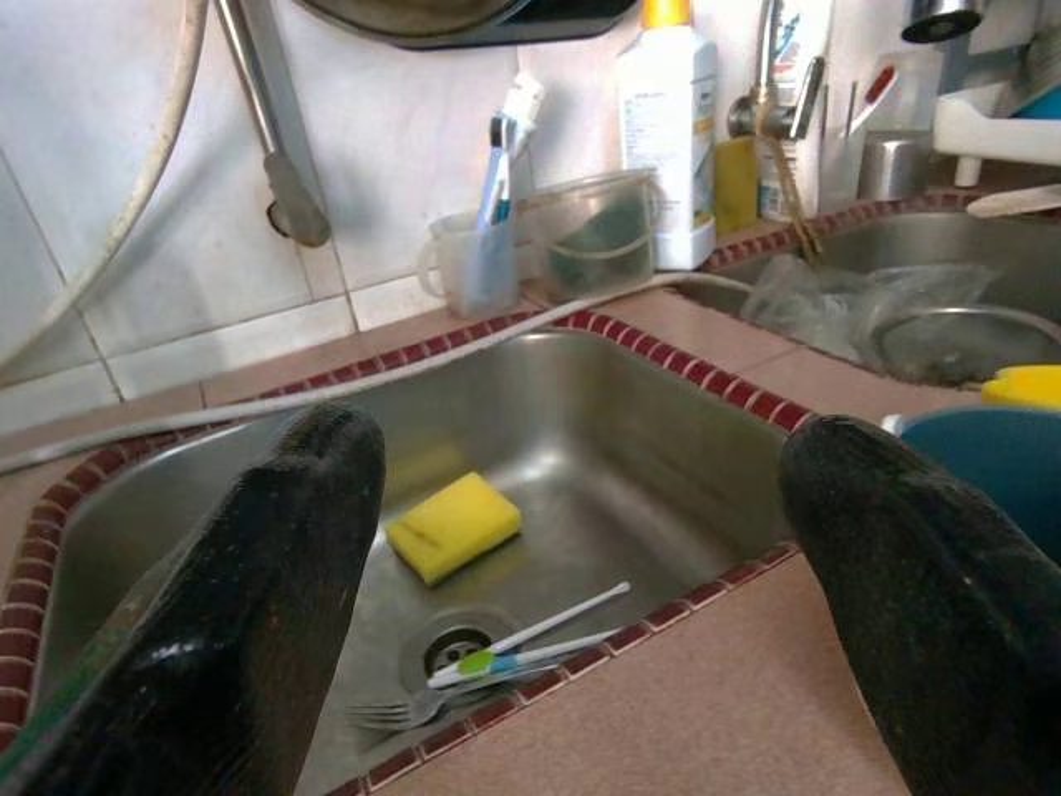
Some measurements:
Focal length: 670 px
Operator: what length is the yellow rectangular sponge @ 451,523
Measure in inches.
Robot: I make the yellow rectangular sponge @ 451,523 about 3.8 in.
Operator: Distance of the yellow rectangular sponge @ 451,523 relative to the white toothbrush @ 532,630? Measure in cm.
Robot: Roughly 11.9 cm in a straight line.
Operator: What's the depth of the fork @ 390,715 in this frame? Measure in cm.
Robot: It's about 42.7 cm away.
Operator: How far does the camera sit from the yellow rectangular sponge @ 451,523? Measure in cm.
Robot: Close to 54.4 cm.
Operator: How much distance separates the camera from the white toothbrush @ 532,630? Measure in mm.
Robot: Roughly 466 mm from the viewpoint.
